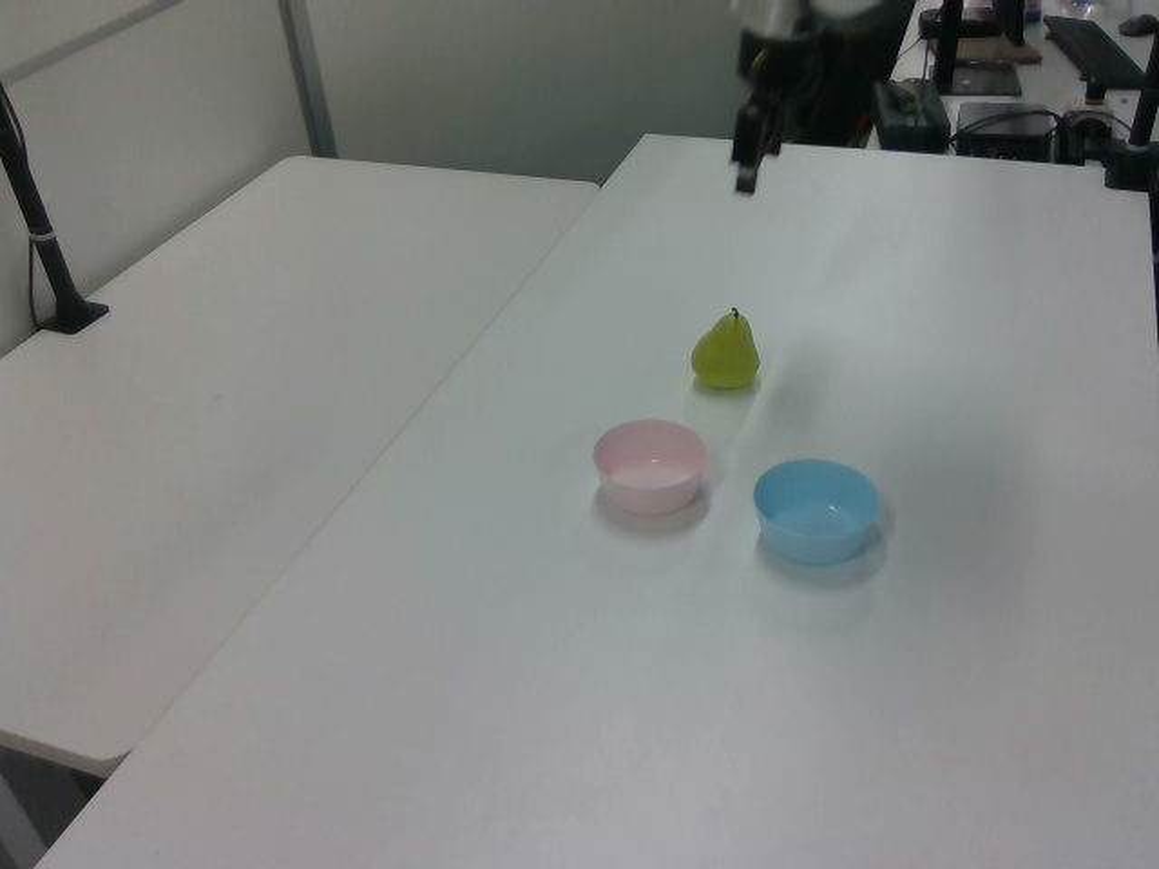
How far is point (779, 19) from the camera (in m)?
1.05
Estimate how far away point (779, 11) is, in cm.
104.4
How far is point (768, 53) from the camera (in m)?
1.08
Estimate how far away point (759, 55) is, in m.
1.09
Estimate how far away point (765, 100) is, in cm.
111.3
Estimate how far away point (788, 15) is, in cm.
104.5
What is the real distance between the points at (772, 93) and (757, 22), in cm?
7.5
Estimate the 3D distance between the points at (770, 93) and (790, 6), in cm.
9.1
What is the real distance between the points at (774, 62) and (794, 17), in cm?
5.0
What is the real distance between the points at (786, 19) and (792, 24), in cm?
0.8
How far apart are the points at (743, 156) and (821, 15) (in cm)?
19.4
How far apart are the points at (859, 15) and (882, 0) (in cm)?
2.3
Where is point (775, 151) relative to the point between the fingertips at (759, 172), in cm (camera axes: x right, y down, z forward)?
2.2, -3.0, 2.4
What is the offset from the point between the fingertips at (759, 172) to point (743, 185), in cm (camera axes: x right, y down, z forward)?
-2.4, 2.4, -4.4
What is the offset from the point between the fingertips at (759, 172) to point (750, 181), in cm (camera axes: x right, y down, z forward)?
-1.8, 2.2, -5.2
